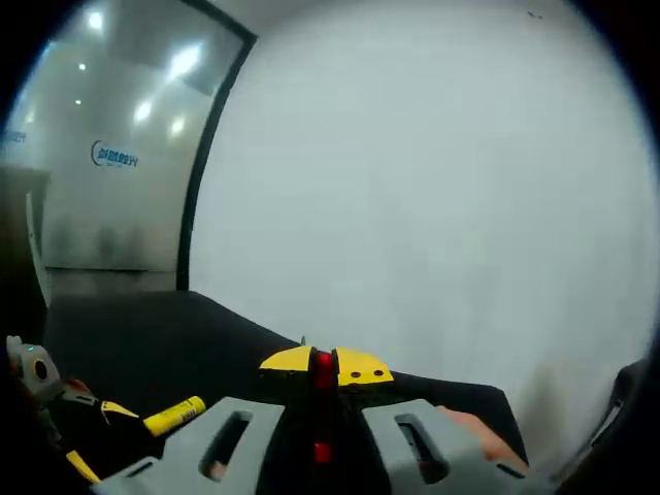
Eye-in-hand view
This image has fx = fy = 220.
> Let me check the distance from pixel column 418, row 149 to pixel column 450, row 268. (in cm) Tell me briefly.
Estimated: 29.8 centimetres.
> How far from pixel column 360, row 192 is pixel column 415, row 208? (in cm) Answer in a sentence.
My estimate is 14.3 centimetres.
> Compute the depth of pixel column 415, row 208 in camera coordinates. (in cm) Answer in a sentence.
That's 47.3 centimetres.
> What depth does the camera see pixel column 235, row 279 at? (in cm) Answer in a sentence.
Its depth is about 71.4 centimetres.
> checking depth order, pixel column 249, row 197 or pixel column 360, row 192 nearer the camera? Answer in a sentence.
The closer one is pixel column 360, row 192.
> What distance is pixel column 291, row 271 from the camera at? (in cm) Tell me briefly.
Roughly 61.0 centimetres from the viewpoint.
> the depth at pixel column 418, row 149? (in cm) Tell me briefly.
Somewhere near 47.1 centimetres.
> How far away does pixel column 450, row 268 sit from the point where this was shot? (in cm) Answer in a sentence.
Its depth is about 43.1 centimetres.
